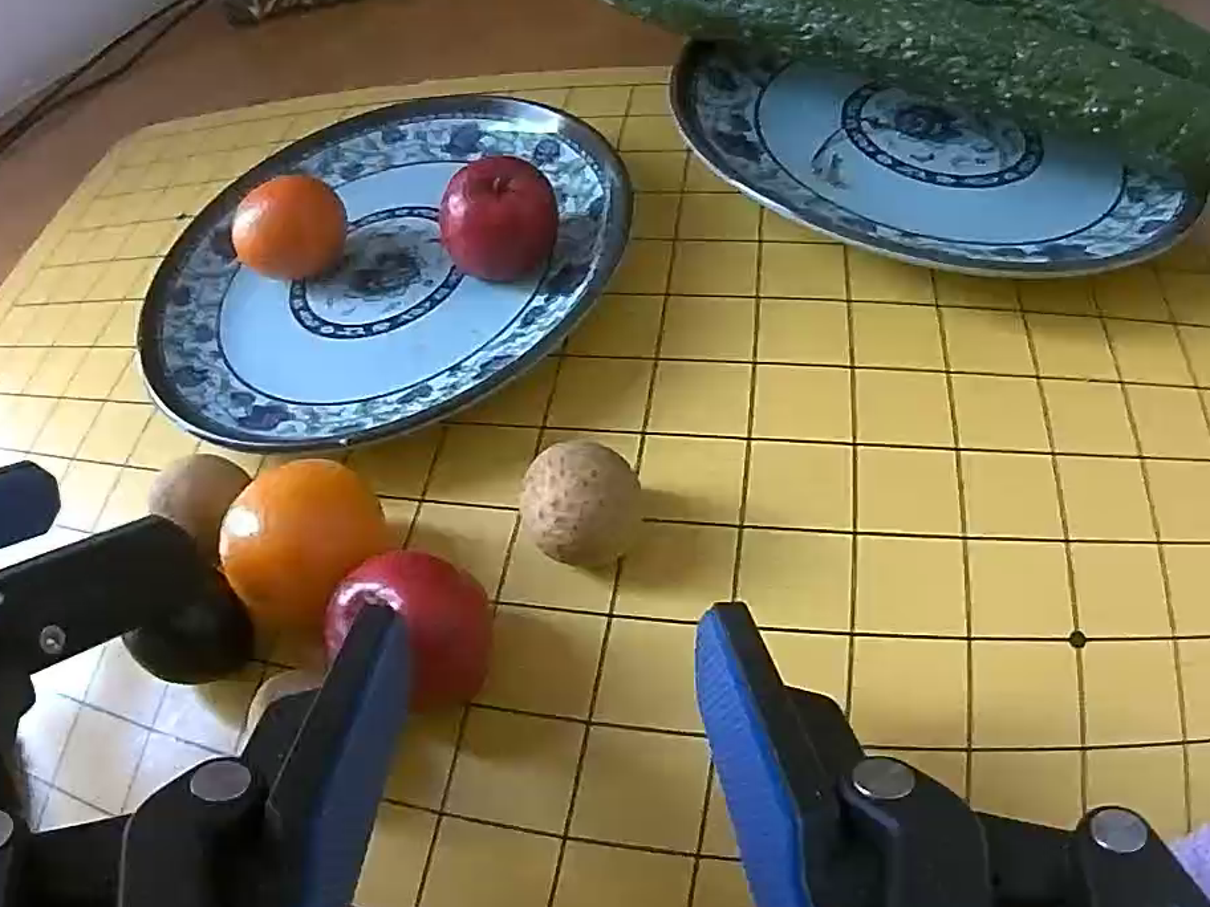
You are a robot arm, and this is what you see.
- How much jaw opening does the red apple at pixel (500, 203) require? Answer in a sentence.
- The breadth of the red apple at pixel (500, 203) is about 3.0cm.
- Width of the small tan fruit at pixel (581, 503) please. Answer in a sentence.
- The real-world width of the small tan fruit at pixel (581, 503) is close to 2.3cm.
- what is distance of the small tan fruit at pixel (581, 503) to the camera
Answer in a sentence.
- The distance between the camera and the small tan fruit at pixel (581, 503) comes out to 15.1cm.
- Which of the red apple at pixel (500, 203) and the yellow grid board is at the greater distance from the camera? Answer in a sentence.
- Between the red apple at pixel (500, 203) and the yellow grid board, the more distant from the lens is the red apple.
